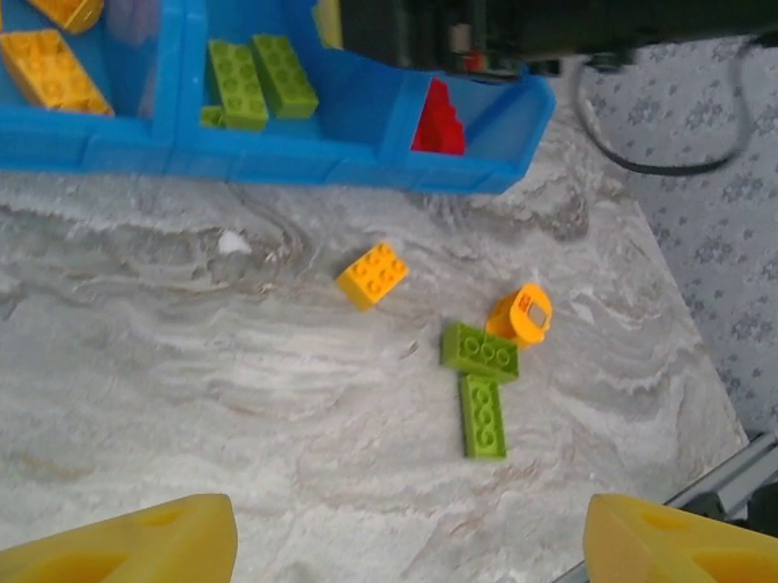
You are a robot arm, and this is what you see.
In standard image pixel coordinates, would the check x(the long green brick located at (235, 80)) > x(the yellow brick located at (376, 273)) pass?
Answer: no
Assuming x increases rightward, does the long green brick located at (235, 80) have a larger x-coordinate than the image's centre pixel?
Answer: no
